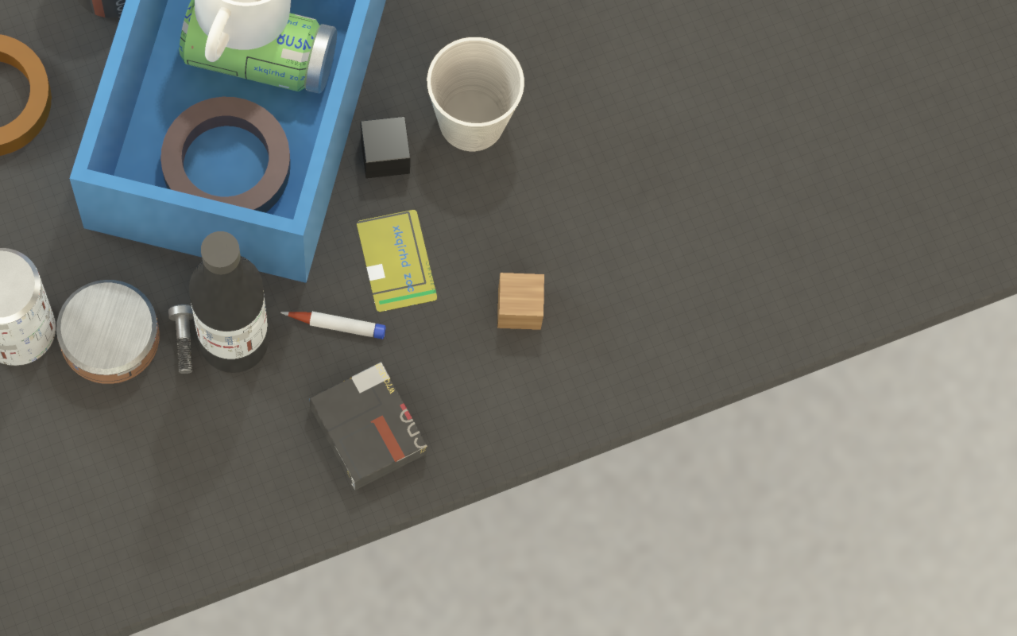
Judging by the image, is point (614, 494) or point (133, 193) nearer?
point (133, 193)

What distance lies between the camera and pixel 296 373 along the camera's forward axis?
230.2 centimetres

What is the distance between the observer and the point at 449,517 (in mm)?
3131

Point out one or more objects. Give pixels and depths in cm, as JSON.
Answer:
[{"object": "cube", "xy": [520, 300], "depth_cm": 229.3}, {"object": "mug", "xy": [240, 23], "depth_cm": 227.3}]

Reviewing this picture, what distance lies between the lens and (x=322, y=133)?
7.360ft

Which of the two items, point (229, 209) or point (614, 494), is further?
point (614, 494)

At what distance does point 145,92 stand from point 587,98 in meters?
0.393

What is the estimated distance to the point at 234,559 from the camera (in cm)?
224.8

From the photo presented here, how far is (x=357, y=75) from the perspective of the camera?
233.5 centimetres

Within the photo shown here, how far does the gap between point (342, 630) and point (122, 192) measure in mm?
987

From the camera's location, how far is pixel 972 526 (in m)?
3.160

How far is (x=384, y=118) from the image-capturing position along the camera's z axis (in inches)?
92.03

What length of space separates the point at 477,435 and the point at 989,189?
51.2 centimetres

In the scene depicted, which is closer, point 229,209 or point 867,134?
point 229,209

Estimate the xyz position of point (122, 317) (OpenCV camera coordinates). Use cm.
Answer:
(-32.8, 0.0, 227.3)

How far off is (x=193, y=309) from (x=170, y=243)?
0.466ft

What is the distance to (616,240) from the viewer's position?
2355mm

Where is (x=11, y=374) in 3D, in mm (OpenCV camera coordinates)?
(-425, 49, 2289)
